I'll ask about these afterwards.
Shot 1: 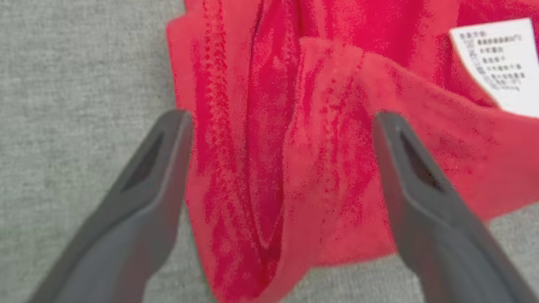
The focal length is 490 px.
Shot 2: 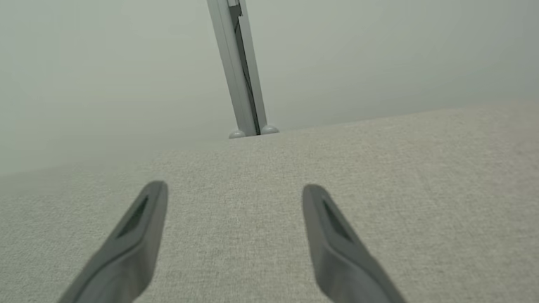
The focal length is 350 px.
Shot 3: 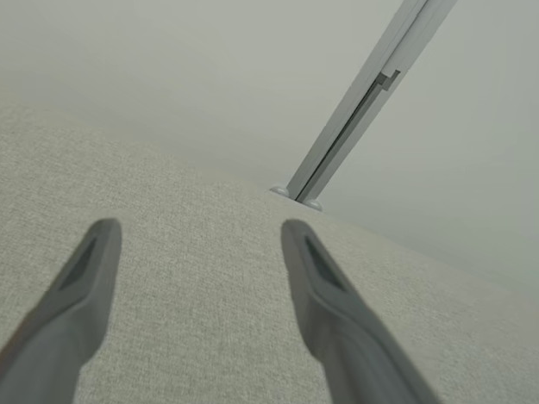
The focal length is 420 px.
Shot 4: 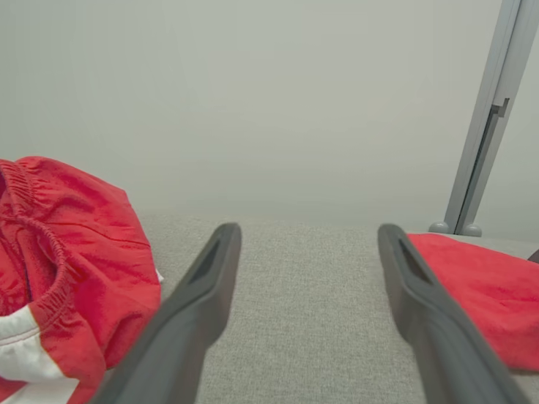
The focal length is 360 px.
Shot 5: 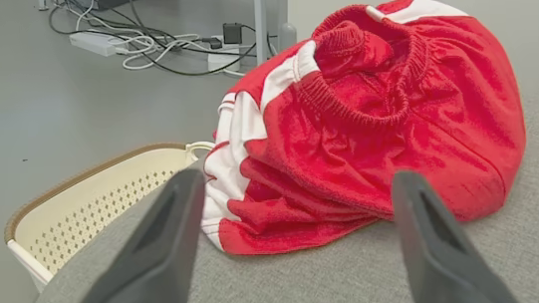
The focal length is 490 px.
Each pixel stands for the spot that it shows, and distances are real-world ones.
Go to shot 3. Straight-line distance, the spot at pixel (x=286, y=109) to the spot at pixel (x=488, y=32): 316 mm.
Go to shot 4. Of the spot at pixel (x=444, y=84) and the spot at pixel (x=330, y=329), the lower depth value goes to the spot at pixel (x=330, y=329).
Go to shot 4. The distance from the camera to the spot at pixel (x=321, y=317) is 291 mm.
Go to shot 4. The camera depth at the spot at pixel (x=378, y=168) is 699 mm.
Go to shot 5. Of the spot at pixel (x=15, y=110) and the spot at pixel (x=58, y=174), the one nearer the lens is the spot at pixel (x=58, y=174).
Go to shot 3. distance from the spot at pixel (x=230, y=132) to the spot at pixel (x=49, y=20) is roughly 333 mm
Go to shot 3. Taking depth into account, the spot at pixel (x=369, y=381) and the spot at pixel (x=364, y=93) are 693 mm apart.
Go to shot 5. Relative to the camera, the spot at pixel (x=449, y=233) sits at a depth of 82 mm.
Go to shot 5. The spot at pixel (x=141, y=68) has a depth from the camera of 1554 mm.
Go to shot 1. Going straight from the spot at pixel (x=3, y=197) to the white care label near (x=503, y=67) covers 144 mm.
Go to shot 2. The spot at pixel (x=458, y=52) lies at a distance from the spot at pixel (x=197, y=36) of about 471 mm.
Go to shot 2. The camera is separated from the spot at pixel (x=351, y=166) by 328 mm.
